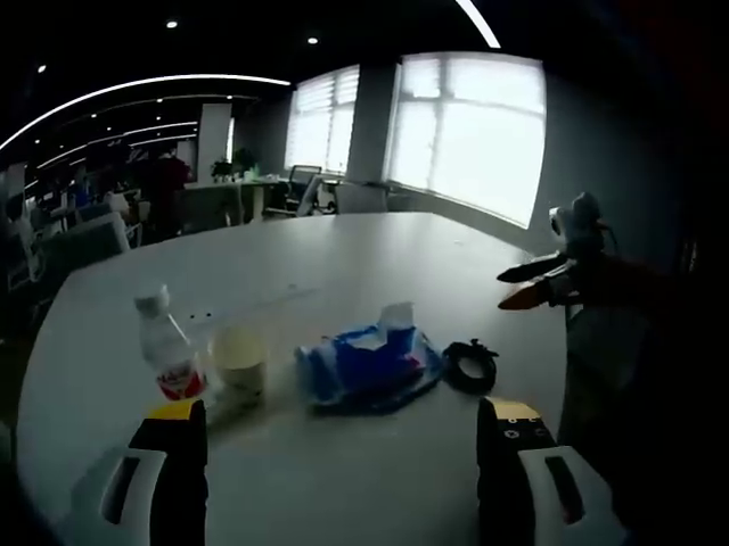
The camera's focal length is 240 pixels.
Q1. Which one is more distant from the lens: pixel (517, 361) or pixel (340, 443)?
A1. Pixel (517, 361)

Q2. Pixel (383, 81) is how far from pixel (303, 267)?
A2. Approximately 311.0 centimetres

Q3. Camera distance of pixel (255, 412)?
A3. Approximately 25.8 centimetres

Q4. Where along the depth axis is pixel (268, 324), counting from the camera?
A4. Approximately 40.3 centimetres

Q5. i need the depth for pixel (530, 129)
A5. Approximately 137.3 centimetres

Q6. What is the distance between pixel (255, 412) and pixel (530, 129), measured point to point?
A6. Approximately 257.5 centimetres

Q7. What is the distance between the camera and pixel (383, 81)?
A7. Approximately 223.4 centimetres

Q8. Tell me the distance from the camera to pixel (303, 267).
A8. Approximately 59.5 centimetres

